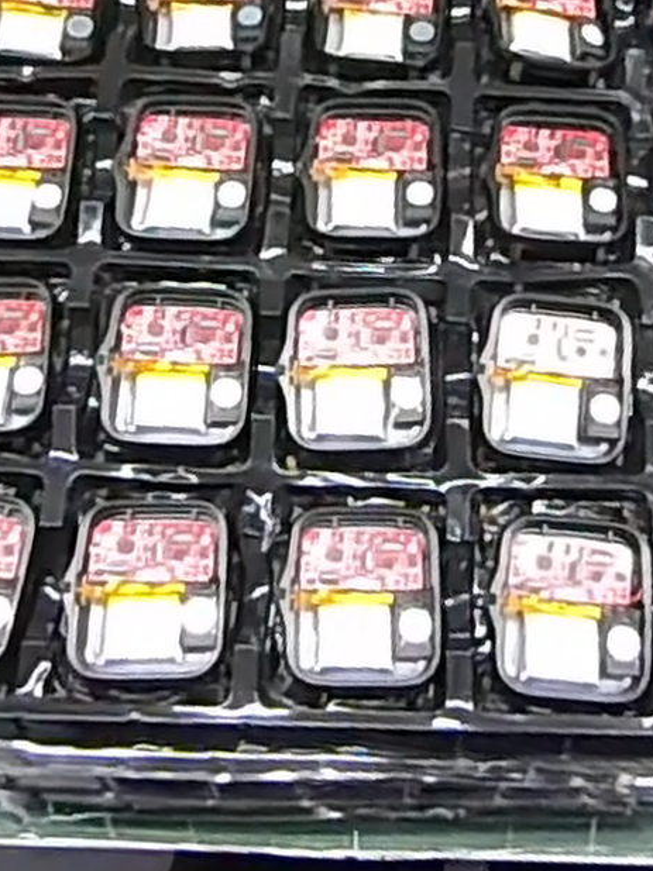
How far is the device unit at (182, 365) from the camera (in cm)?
28.2
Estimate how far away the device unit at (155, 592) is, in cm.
26.3
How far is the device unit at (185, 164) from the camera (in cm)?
29.9
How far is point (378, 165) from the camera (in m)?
0.30
